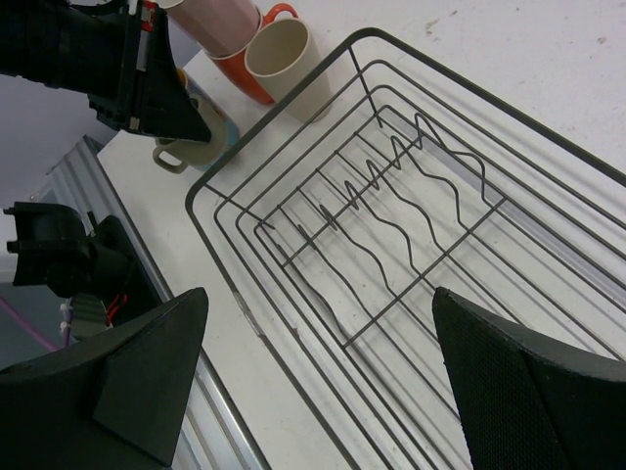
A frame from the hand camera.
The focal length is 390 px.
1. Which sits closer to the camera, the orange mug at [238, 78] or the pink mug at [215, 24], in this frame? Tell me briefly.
The pink mug is nearer.
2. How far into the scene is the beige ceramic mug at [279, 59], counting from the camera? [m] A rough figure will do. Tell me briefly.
The camera is 0.45 metres from the beige ceramic mug at [279, 59].
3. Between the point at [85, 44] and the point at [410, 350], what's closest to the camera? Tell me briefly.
Going with the point at [85, 44].
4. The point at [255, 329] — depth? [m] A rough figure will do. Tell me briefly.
I'd estimate 0.41 metres.
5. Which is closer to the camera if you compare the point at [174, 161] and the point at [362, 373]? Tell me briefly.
The point at [362, 373].
